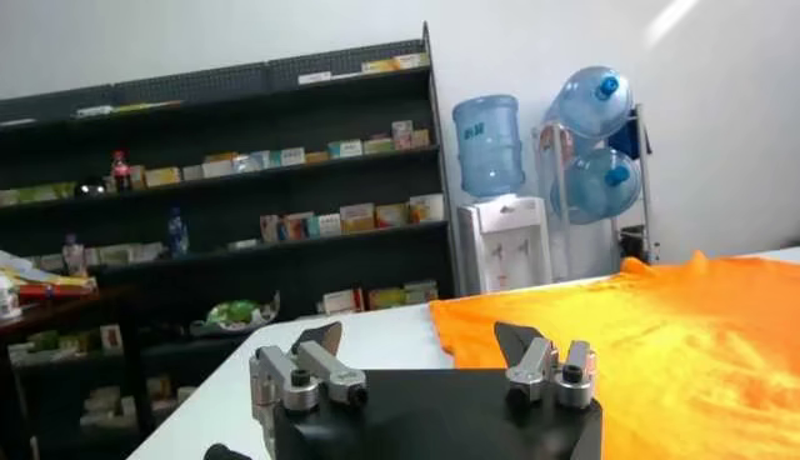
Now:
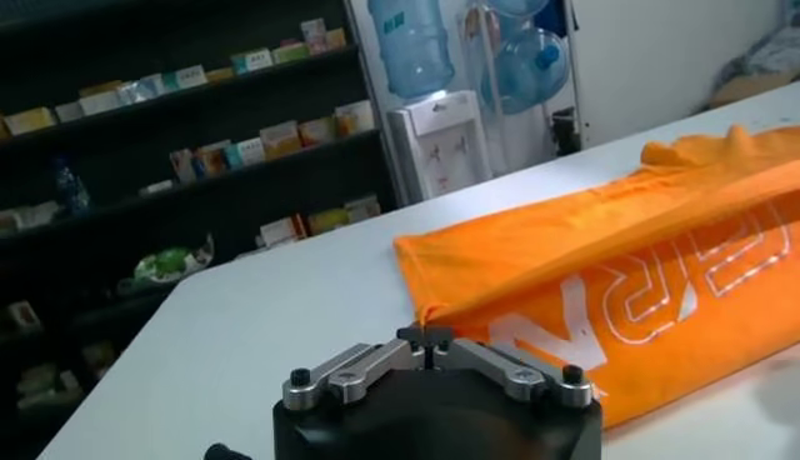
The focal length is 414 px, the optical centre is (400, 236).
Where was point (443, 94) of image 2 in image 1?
[512, 197]
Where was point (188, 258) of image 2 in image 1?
[255, 311]
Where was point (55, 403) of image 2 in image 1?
[111, 425]
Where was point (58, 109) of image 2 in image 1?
[184, 169]
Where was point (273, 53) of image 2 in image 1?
[364, 144]
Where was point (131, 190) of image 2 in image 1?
[222, 243]
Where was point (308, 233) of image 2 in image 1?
[366, 307]
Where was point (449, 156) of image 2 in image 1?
[511, 256]
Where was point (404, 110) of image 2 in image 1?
[473, 207]
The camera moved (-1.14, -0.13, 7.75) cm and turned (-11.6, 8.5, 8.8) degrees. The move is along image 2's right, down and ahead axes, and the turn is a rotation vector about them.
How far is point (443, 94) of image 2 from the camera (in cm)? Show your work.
Same point in image 1: (512, 197)
Lens distortion: small
Without the rotation = (512, 197) rotated by (11.6, -8.5, -8.8) degrees = (438, 100)
Shift in y = 100 - 94 = 6 px, too small to triangulate
Depth by eye ≈ 151.9 cm
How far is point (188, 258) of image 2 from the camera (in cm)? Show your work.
Same point in image 1: (255, 311)
Lens distortion: small
Without the rotation = (255, 311) rotated by (11.6, -8.5, -8.8) degrees = (194, 256)
Shift in x = 194 - 188 = 6 px, too small to triangulate
Depth by eye ≈ 161.4 cm
